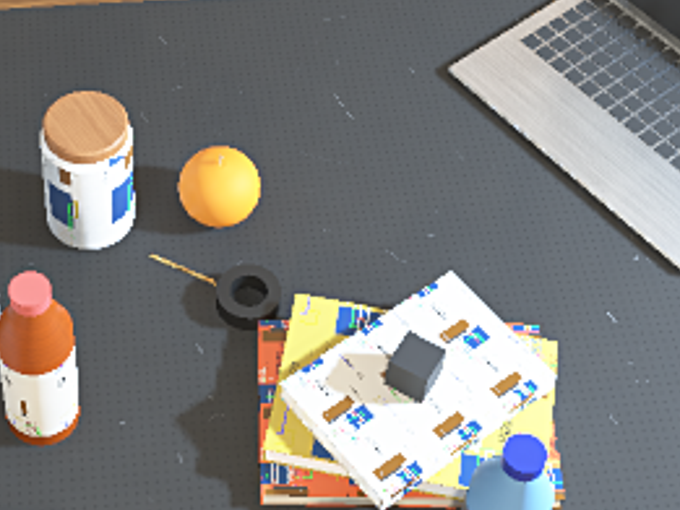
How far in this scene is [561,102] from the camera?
152.1 centimetres

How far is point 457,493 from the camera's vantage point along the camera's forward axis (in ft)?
4.136

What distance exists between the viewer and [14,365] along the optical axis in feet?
3.886

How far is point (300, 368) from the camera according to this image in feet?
4.261

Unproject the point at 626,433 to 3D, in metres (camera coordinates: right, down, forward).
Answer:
(0.230, 0.143, 1.334)

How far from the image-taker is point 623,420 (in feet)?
4.399

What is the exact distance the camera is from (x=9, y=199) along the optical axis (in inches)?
55.67

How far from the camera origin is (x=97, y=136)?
4.249 ft

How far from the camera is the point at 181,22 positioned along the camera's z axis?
155.7cm

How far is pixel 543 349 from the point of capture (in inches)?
52.36
